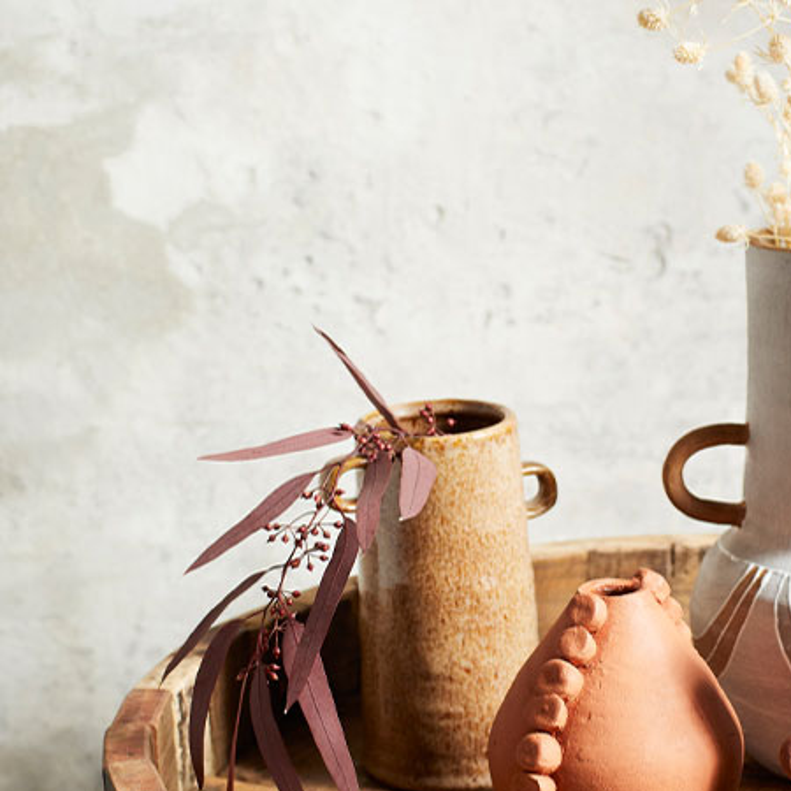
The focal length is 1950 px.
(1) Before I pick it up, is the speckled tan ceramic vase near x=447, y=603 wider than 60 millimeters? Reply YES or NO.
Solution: YES.
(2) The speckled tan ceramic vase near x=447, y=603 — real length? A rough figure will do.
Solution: 251 millimeters.
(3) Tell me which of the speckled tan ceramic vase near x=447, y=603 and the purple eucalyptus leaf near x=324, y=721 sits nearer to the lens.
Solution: The purple eucalyptus leaf.
